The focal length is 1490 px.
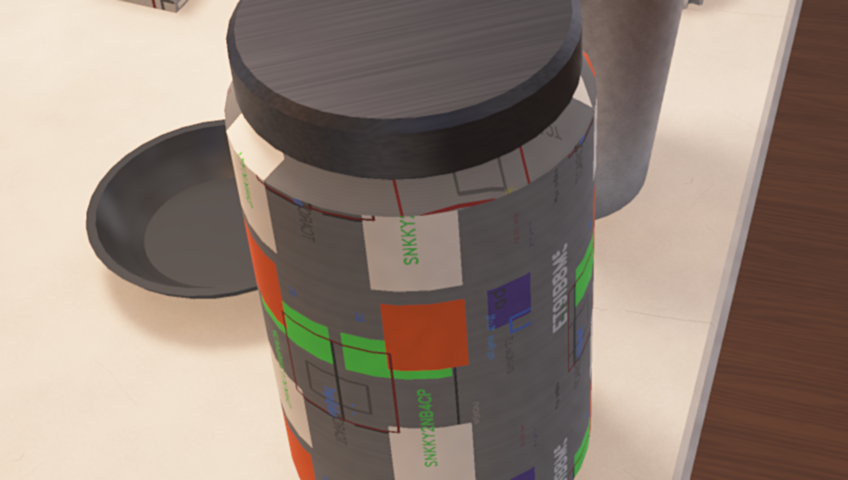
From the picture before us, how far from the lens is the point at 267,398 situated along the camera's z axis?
407 millimetres

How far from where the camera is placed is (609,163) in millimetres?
433

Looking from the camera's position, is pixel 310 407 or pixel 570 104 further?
pixel 310 407

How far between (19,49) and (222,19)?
7.3cm

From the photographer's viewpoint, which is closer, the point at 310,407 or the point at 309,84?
the point at 309,84

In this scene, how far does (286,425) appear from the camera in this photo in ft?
1.217

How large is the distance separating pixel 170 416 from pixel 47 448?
33 mm

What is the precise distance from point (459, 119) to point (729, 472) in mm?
1228

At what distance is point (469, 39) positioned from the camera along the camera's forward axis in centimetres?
29.3

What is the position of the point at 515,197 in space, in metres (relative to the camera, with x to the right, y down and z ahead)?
(0.018, -0.008, 0.291)

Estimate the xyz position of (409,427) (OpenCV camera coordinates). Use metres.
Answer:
(-0.003, 0.041, 0.330)

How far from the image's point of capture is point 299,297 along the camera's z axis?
31.5 cm

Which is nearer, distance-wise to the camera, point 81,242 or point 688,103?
point 81,242

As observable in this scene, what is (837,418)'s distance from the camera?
1485 millimetres

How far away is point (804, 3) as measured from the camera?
200.1 centimetres

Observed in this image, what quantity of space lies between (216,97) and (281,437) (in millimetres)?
153

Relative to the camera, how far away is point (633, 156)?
43.8cm

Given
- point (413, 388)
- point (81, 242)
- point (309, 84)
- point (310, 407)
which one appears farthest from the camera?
point (81, 242)

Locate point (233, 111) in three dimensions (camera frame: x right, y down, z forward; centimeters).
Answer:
(-4.0, -2.7, 31.1)

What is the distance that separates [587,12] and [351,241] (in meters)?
0.122

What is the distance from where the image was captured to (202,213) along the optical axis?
45.8 cm

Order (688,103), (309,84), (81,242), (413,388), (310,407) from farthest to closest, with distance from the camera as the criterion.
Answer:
(688,103)
(81,242)
(310,407)
(413,388)
(309,84)

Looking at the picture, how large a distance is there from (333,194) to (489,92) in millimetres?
36
